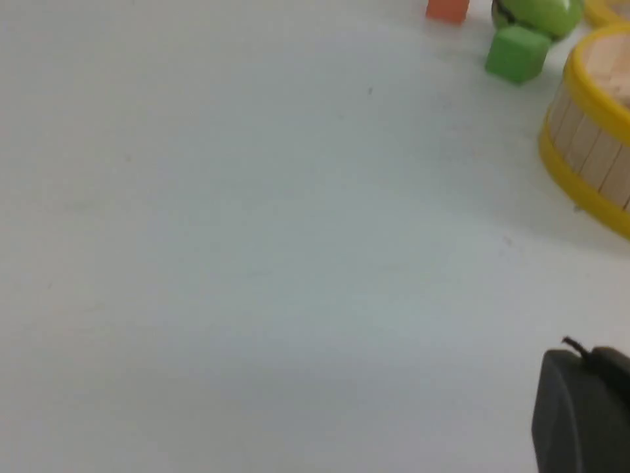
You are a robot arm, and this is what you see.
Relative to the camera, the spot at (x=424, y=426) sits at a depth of 9 in.
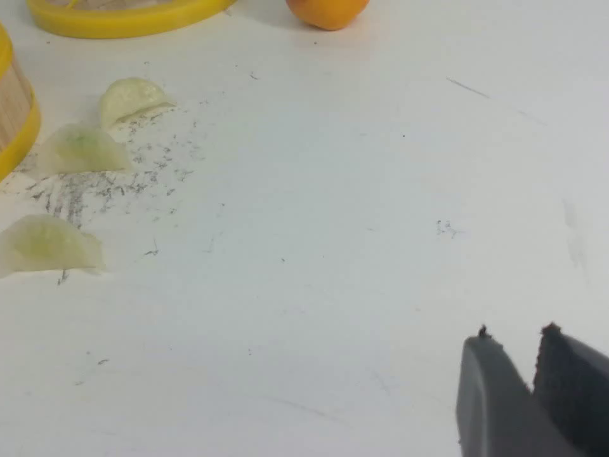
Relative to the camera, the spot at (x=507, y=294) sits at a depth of 11 in.
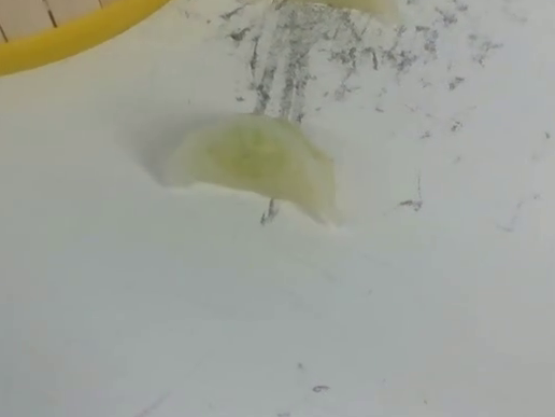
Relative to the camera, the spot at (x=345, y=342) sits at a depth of 12 in.
